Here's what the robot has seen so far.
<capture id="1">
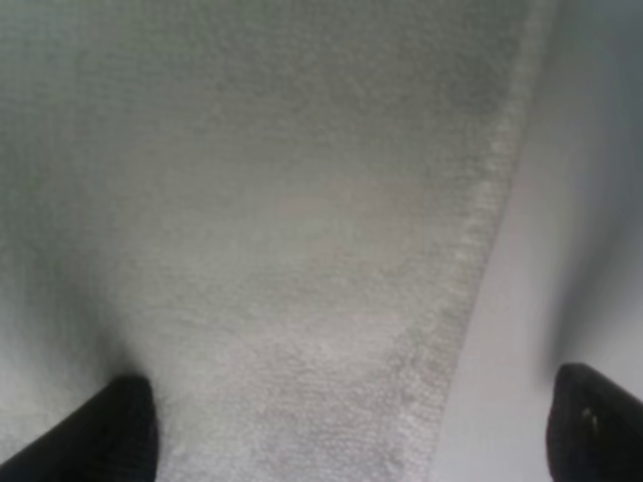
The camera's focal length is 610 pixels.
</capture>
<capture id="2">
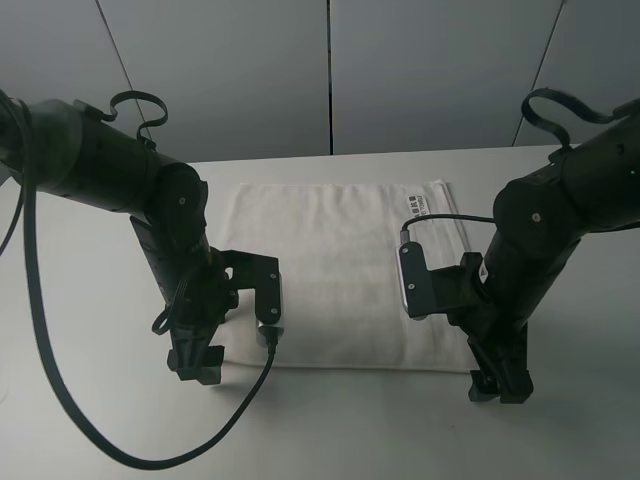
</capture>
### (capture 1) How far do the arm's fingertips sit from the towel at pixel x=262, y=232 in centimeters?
It measures 4 centimeters.

